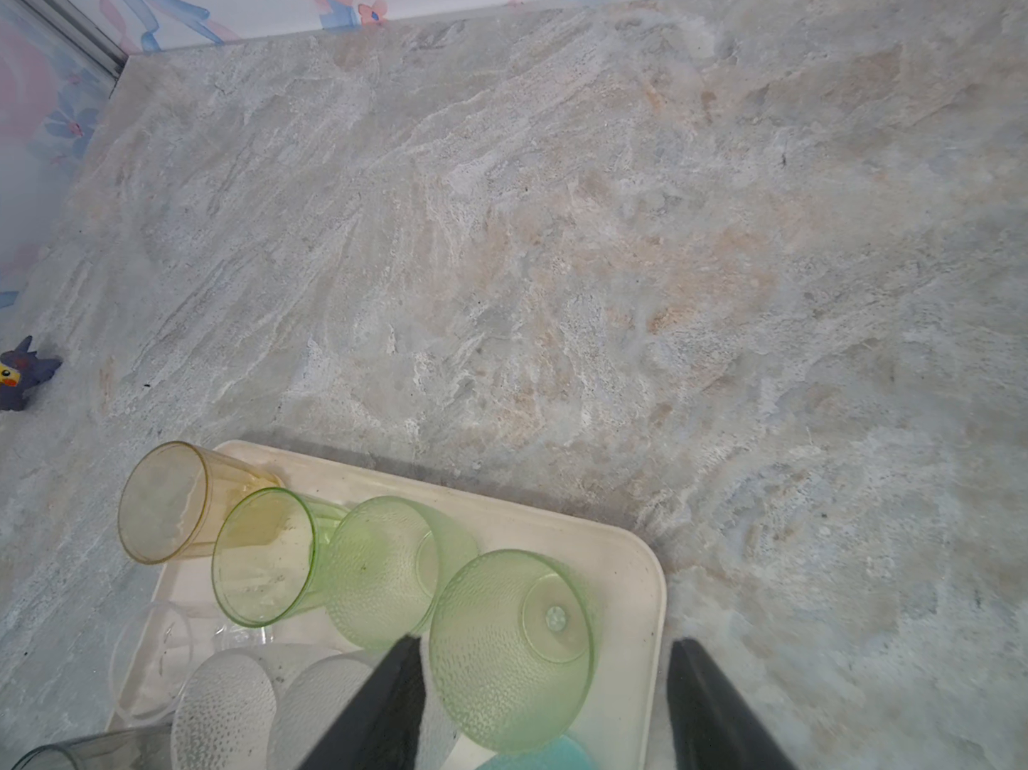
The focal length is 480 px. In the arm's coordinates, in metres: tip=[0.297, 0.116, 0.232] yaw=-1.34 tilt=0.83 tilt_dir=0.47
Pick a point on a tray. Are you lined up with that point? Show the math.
Tray: at (613, 560)
Spot straight below the gripper: (633, 597)
Offset right in the image ≈ -0.012 m
Offset up in the image ≈ 0.020 m
Image right, in the arm's axes = (cos(yaw), sin(yaw)) = (cos(-1.34), sin(-1.34)) = (0.229, -0.973)
Image up, in the arm's axes = (-sin(yaw), cos(yaw)) = (0.973, 0.229)
Move = offset right × image right + offset up × image up = -0.012 × (0.229, -0.973) + 0.020 × (0.973, 0.229) = (0.017, 0.016) m
New position = tip + move = (0.297, 0.116) + (0.017, 0.016) = (0.314, 0.132) m
Length of the move = √(0.017² + 0.016²) = 0.023 m
Lined up (within 0.02 m)? 0.023 ≥ 0.02, so no
